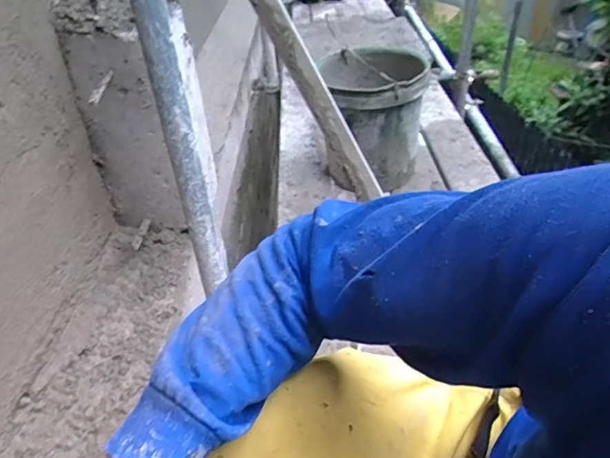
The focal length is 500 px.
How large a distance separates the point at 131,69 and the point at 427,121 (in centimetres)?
112.0

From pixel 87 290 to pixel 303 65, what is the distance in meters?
0.692

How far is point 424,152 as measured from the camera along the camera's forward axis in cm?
162.4

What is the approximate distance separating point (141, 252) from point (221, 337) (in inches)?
38.52

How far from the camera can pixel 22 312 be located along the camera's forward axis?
88.3cm

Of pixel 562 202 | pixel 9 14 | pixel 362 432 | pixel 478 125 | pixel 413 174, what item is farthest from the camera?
pixel 478 125

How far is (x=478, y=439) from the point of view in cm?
44.8

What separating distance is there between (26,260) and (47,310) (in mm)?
128

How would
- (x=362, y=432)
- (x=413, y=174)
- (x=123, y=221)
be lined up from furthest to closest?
(x=413, y=174) → (x=123, y=221) → (x=362, y=432)

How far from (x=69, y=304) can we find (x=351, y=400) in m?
0.818

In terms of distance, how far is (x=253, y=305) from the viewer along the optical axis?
34.3 centimetres

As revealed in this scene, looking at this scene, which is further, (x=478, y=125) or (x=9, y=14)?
(x=478, y=125)

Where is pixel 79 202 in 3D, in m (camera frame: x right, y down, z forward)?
(-0.495, -0.058, 1.086)

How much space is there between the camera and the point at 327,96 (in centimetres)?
105.7

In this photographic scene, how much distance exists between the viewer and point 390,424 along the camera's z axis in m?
0.427

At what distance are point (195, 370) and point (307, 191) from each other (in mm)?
1183

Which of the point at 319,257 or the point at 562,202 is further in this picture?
the point at 319,257

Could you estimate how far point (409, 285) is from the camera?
0.912ft

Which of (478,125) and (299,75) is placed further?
(478,125)

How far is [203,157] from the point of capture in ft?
4.472

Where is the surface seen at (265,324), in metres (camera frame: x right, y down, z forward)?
(-0.027, 0.066, 0.341)

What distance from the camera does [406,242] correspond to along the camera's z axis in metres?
0.282

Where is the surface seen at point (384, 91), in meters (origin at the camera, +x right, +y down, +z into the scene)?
(0.196, -0.340, 1.223)
